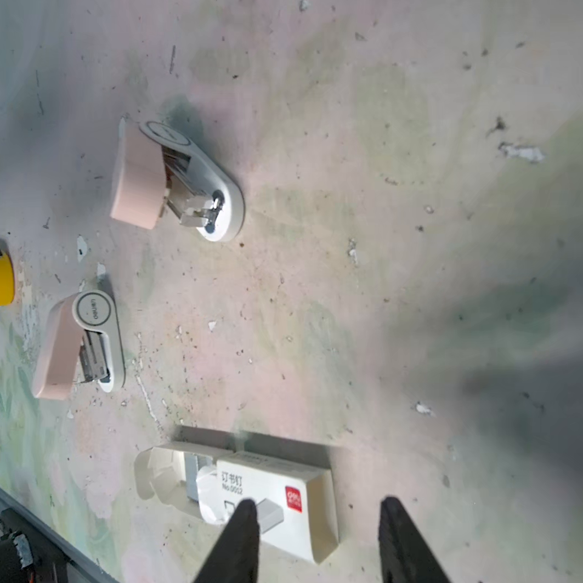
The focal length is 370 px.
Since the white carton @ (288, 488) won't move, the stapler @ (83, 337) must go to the right in the image to meet it.
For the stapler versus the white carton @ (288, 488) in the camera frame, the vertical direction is up.
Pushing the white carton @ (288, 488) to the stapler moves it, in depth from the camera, farther
